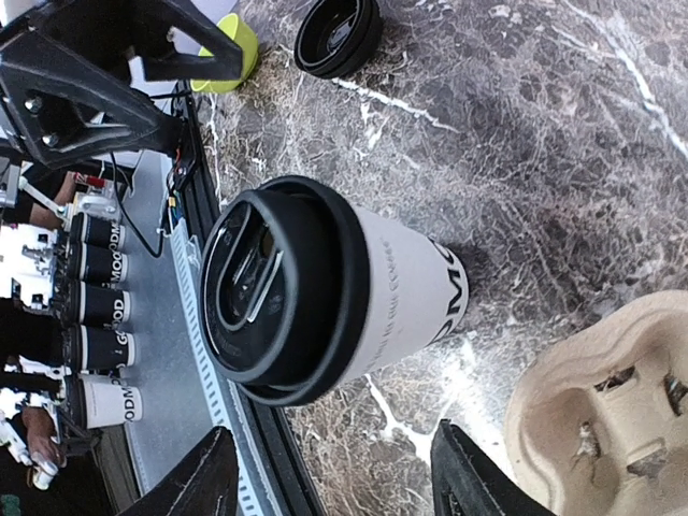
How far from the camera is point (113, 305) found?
60.1 centimetres

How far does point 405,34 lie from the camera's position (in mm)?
252

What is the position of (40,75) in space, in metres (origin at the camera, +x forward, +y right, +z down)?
(0.094, -0.108, -0.067)

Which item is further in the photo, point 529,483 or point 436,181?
point 436,181

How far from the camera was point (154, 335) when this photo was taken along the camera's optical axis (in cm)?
51.7

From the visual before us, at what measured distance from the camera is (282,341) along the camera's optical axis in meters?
0.106

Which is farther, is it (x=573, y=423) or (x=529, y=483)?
(x=573, y=423)

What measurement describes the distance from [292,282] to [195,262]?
367 millimetres

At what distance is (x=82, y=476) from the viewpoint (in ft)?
2.300

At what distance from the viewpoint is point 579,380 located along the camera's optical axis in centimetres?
12.0

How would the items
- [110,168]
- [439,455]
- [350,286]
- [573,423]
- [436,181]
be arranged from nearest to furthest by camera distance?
[439,455] < [350,286] < [573,423] < [436,181] < [110,168]

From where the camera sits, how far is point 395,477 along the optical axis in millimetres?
211

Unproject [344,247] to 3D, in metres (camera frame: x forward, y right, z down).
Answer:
(0.112, 0.003, -0.003)

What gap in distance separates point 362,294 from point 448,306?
0.254 feet

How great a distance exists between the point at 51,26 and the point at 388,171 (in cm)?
22.0

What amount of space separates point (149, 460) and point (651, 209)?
0.700 metres

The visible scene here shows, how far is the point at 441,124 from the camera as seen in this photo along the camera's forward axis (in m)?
0.224

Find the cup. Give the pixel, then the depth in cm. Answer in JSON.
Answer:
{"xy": [355, 285], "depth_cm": 10.8}
